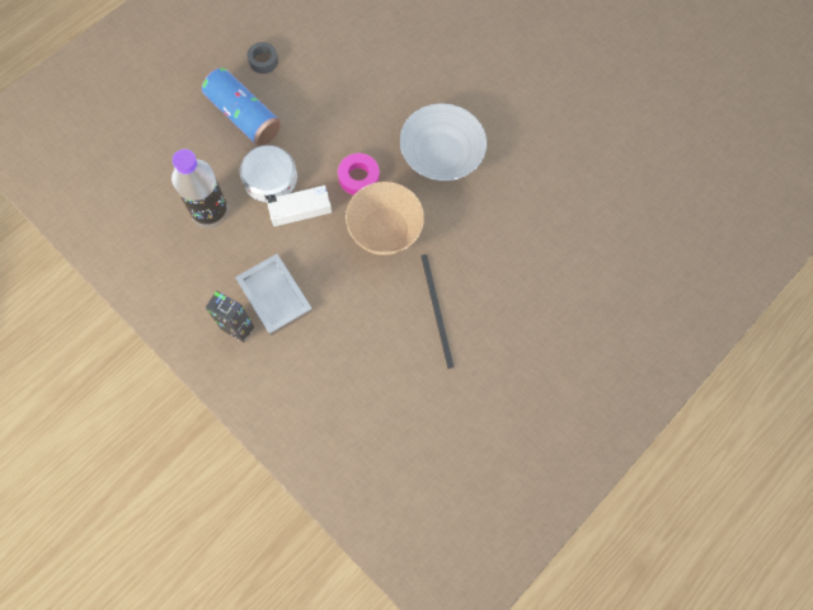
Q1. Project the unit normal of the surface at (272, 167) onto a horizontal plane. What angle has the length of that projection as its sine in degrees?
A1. 0 deg

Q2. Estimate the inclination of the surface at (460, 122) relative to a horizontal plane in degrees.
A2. 42 deg

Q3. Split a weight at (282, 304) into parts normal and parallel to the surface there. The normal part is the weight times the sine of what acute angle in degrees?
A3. 90 deg

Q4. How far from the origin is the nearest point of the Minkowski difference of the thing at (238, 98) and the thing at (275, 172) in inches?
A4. 0.4 inches

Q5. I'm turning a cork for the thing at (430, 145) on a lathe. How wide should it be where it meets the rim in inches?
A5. 5.2 inches

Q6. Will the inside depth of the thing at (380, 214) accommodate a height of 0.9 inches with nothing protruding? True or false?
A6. true

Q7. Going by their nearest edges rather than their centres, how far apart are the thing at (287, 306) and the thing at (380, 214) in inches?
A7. 4.2 inches

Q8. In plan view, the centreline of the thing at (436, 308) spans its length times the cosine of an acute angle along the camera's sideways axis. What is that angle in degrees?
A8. 78 deg

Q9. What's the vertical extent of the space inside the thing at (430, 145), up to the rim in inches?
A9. 1.2 inches

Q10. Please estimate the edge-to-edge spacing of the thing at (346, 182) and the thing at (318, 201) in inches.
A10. 1.0 inches

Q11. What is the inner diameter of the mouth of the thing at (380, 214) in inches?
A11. 4.4 inches

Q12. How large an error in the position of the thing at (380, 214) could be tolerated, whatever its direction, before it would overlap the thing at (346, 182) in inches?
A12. 0.7 inches

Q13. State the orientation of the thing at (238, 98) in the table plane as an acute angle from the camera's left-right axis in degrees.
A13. 45 deg

